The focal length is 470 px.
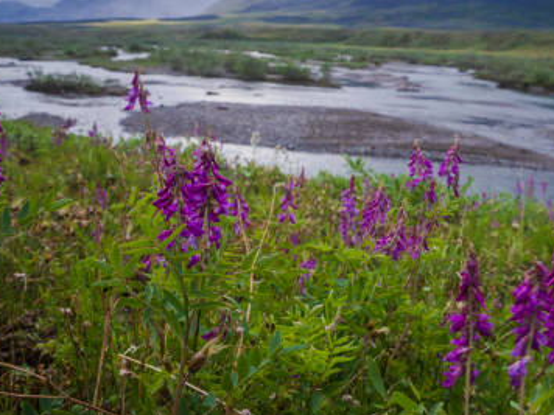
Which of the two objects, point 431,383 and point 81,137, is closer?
point 431,383

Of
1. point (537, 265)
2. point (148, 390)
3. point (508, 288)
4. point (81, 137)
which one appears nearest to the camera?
point (537, 265)

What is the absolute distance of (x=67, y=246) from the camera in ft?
12.6

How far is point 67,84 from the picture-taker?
22535 mm

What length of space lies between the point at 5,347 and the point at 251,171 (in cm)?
476

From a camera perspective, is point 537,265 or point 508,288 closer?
point 537,265

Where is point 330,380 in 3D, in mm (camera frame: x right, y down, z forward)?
(231, 716, 2001)

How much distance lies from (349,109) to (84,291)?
19.2m

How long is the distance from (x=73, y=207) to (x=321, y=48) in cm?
6841

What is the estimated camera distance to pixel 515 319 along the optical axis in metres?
1.34

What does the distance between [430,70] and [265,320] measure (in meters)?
51.6

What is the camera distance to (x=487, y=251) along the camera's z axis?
169 inches

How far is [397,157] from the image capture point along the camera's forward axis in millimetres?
13219

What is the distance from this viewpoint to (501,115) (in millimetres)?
21249

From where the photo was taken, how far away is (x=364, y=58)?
5330 centimetres

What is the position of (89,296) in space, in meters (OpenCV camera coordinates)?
(-0.78, 0.37, 2.21)

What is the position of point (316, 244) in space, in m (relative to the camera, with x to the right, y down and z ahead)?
(0.18, 0.16, 2.10)

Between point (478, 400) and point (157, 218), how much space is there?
1471 millimetres

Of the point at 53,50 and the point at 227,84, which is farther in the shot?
the point at 53,50

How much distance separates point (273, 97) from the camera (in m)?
24.0

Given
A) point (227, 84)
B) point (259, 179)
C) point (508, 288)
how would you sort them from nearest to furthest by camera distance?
point (508, 288) → point (259, 179) → point (227, 84)

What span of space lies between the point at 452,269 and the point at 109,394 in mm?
1870

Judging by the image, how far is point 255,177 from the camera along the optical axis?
295 inches
